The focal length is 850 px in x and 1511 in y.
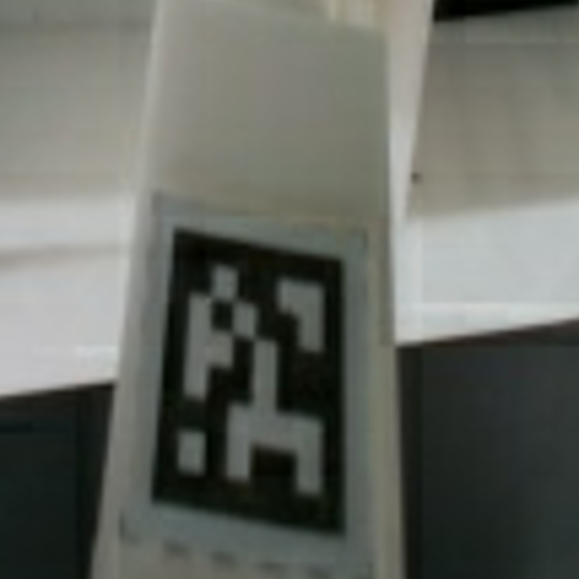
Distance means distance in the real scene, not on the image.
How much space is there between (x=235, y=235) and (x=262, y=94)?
0.043 feet

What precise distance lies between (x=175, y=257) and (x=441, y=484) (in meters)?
0.165

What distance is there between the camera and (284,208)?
0.104 m

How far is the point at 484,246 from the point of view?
16.1cm

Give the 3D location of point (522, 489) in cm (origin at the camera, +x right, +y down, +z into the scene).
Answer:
(6.8, 3.3, 25.5)

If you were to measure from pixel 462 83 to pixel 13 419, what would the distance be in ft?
0.405

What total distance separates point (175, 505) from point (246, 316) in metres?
0.016

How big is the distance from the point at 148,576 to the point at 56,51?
8.3 cm

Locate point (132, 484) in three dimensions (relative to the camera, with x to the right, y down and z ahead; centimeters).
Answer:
(-1.6, 1.1, 9.0)

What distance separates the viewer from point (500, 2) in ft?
0.563

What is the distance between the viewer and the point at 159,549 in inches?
3.46

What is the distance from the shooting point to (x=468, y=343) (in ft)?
0.728

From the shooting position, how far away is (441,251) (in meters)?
0.160

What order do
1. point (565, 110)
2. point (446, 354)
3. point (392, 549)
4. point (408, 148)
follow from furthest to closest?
point (446, 354) > point (565, 110) > point (408, 148) > point (392, 549)

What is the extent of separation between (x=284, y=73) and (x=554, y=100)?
0.076 m

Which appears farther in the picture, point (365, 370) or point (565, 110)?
point (565, 110)

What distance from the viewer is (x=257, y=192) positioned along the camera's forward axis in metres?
0.104

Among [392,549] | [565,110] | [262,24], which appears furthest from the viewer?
[565,110]

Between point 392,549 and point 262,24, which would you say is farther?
point 262,24

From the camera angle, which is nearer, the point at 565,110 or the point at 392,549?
the point at 392,549

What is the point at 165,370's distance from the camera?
95 mm

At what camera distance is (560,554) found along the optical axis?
0.275 metres

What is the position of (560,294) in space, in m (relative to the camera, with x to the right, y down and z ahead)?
(0.053, 0.000, 0.169)
